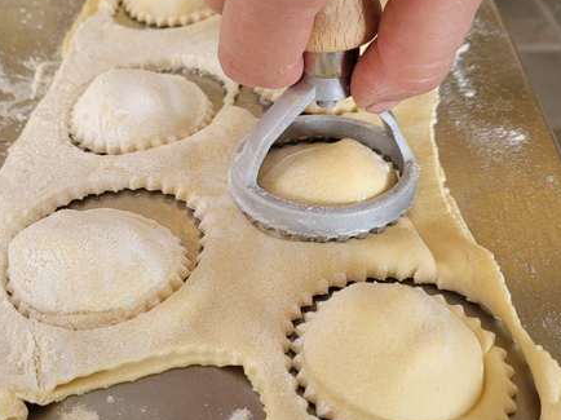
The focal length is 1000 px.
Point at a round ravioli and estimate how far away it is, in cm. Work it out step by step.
Position in the image: (403, 372)
Edges: (300, 328), (507, 419)
Size in the image = sqrt((507 - 300)^2 + (419 - 328)^2) = 226 px
Actual size ≈ 6.2 cm
Distance from the camera = focal length * actual size / size in the image = 1000 * 6.2 / 226 = 27.4 cm
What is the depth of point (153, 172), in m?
0.354
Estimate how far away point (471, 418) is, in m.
0.273
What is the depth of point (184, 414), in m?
0.286
